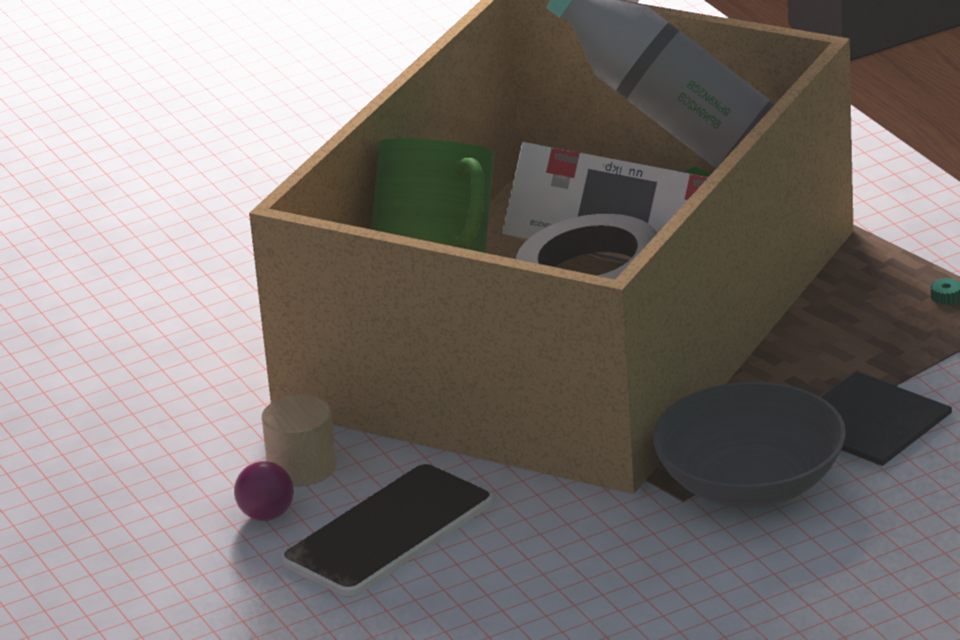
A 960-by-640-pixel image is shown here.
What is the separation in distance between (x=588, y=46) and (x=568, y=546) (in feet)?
1.418

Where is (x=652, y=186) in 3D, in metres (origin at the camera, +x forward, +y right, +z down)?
(2.956, 0.131, -0.101)

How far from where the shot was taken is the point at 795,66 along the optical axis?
3.010m

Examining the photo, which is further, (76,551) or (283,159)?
(283,159)

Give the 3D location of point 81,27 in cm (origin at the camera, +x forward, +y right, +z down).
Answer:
(347.9, -35.6, -26.1)

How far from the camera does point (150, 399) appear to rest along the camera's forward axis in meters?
2.936

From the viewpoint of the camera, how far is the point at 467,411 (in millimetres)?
2814

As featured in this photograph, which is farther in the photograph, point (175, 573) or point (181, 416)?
point (181, 416)

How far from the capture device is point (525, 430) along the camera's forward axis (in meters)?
2.797

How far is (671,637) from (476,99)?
0.617 meters

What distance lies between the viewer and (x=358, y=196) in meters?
2.943

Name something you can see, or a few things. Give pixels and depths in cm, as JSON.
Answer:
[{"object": "bottle", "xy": [666, 75], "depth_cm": 293.9}, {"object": "gear", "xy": [945, 291], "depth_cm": 296.7}]

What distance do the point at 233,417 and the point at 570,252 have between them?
284mm

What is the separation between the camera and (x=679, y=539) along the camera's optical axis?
8.955ft

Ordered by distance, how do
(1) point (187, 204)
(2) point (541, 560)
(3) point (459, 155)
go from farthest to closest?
(1) point (187, 204)
(3) point (459, 155)
(2) point (541, 560)

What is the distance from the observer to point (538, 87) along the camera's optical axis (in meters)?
3.139

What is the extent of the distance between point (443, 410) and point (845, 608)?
1.157 feet

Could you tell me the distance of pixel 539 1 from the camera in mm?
3096
